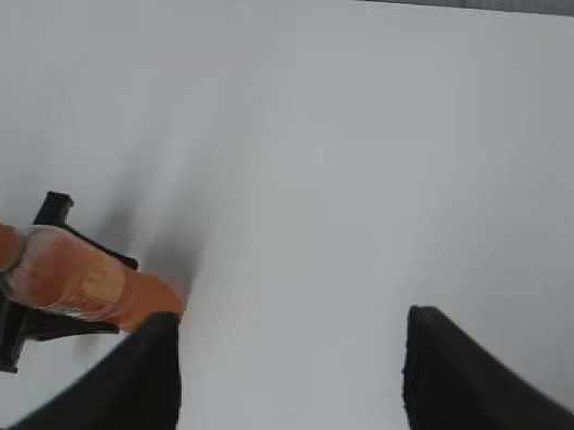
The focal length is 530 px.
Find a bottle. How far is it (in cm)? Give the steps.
Position in the image: (50, 270)
Endpoints: (59, 313), (80, 240)
Apparent size = √((80 - 59)² + (313 - 240)²) = 76 px
True size ≈ 5.7 cm
Distance from the camera = focal length × true size / apparent size = 530 × 5.7 / 76 = 39.8 cm
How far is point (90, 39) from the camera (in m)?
0.673
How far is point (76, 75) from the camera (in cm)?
66.1
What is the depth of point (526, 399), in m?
0.082
